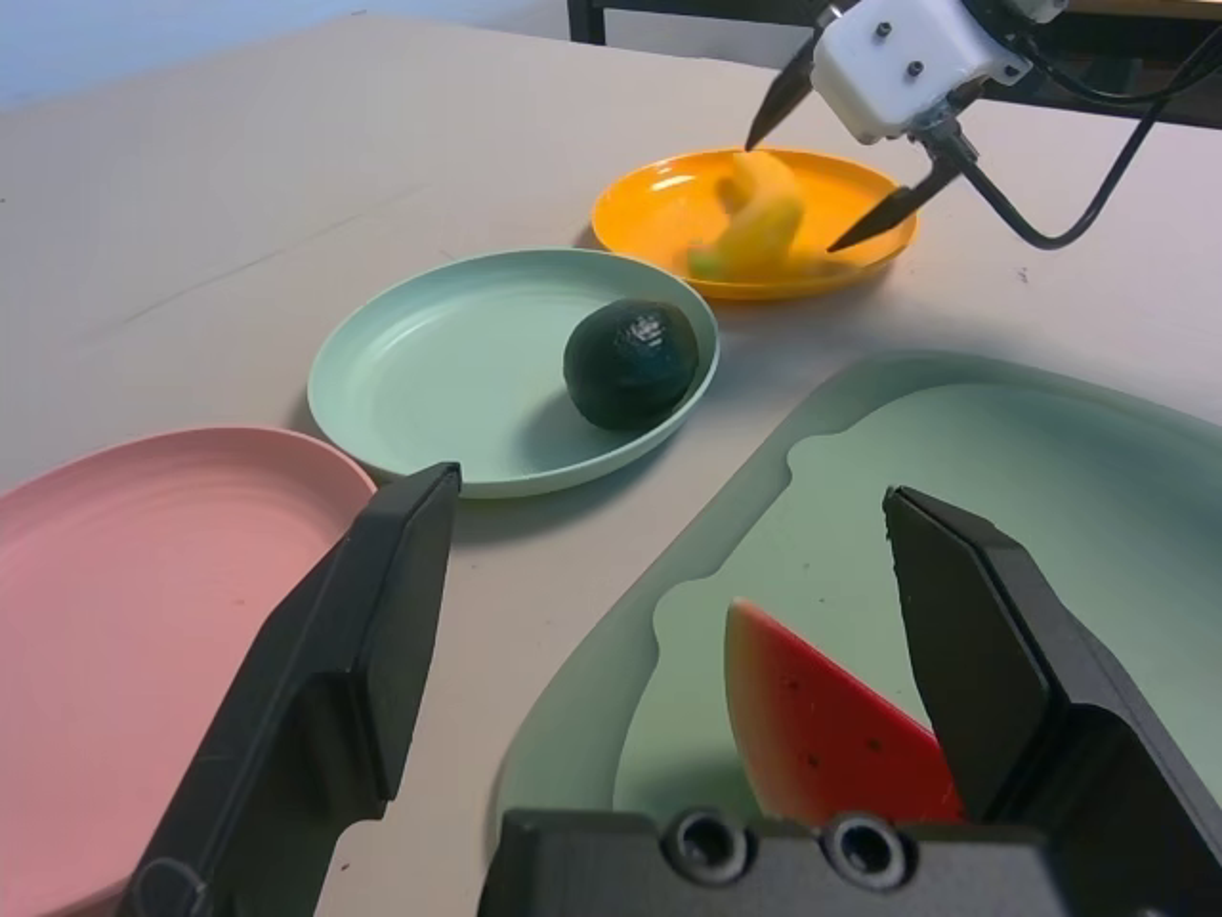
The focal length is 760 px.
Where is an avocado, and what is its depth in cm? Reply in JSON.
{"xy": [631, 365], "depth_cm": 32.0}
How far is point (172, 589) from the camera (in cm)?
30.3
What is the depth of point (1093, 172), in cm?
51.1
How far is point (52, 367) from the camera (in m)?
0.443
